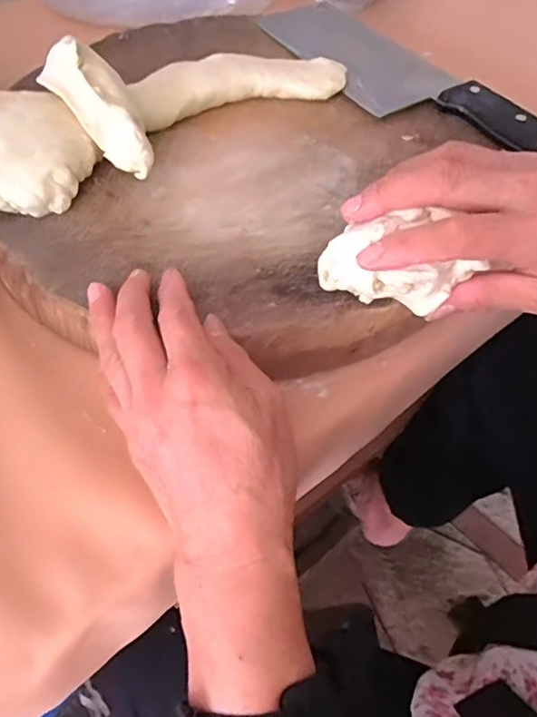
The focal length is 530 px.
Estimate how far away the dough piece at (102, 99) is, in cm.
33.5
